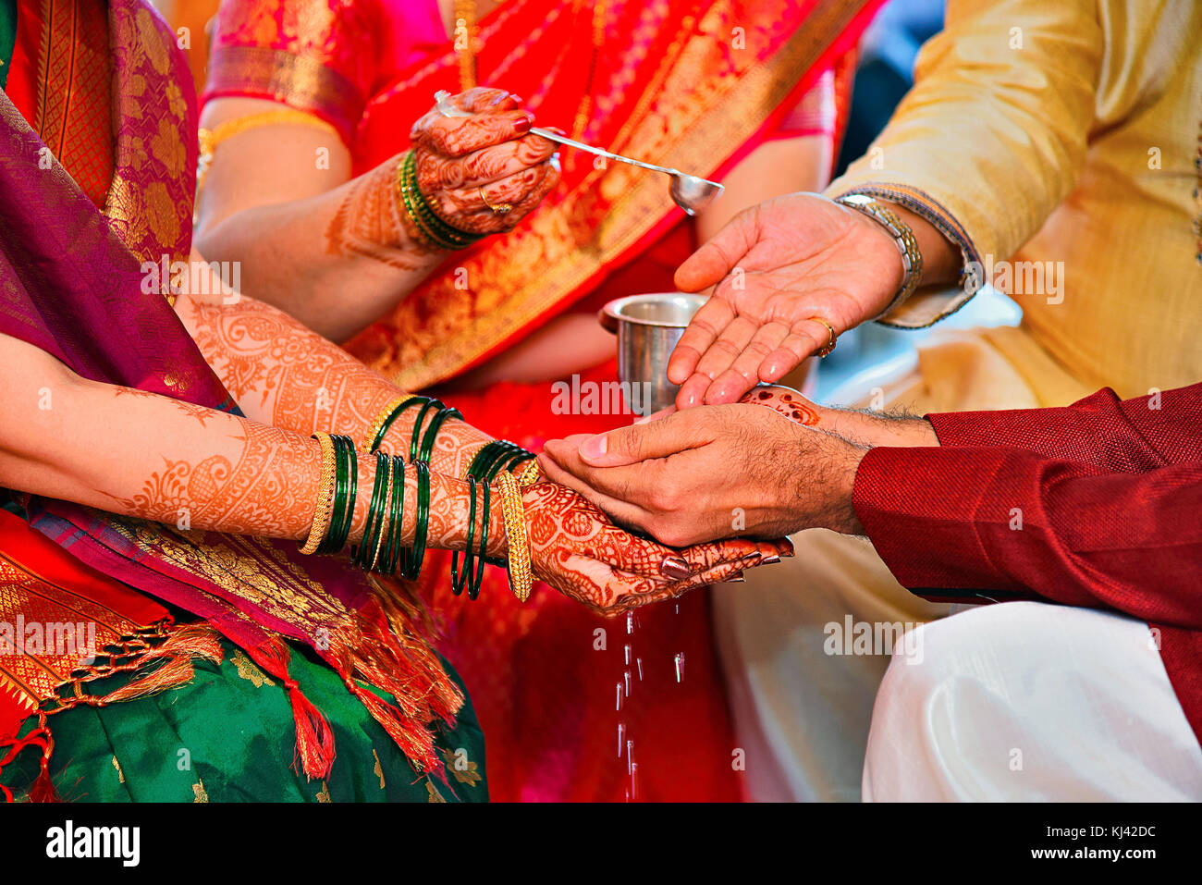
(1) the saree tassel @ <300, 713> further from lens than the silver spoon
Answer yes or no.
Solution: No
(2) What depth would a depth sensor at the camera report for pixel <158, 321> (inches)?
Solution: Roughly 33.0in from the viewpoint.
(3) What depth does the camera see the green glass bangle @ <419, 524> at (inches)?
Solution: It's 33.4in away.
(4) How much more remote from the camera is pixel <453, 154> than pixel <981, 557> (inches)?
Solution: I'd say 6.9in.
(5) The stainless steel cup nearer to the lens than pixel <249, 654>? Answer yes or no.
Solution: No
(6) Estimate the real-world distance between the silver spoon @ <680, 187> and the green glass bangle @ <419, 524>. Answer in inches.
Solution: ~12.3in
